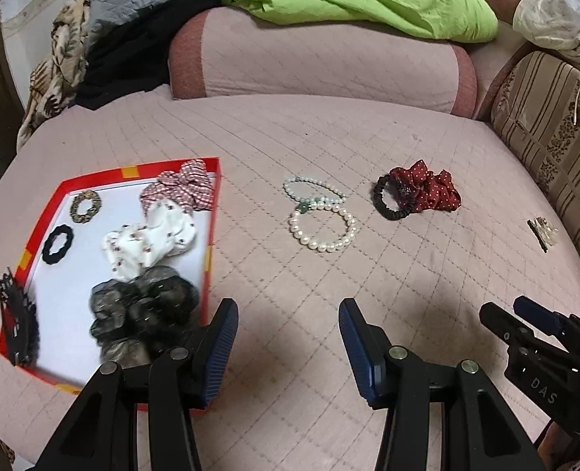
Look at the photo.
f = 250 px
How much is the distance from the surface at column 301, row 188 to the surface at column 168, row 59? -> 19.7 in or so.
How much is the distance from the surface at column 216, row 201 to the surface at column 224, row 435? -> 8.7 in or so.
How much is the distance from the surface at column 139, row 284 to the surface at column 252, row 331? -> 3.9 in or so.
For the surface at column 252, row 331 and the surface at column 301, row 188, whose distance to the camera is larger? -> The surface at column 301, row 188, it's more distant.
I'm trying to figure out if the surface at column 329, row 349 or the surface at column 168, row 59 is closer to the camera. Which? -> The closer one is the surface at column 329, row 349.
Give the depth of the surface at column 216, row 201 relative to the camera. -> Looks like 10.2 in.
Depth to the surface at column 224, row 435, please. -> The camera is 5.5 in from the surface at column 224, row 435.
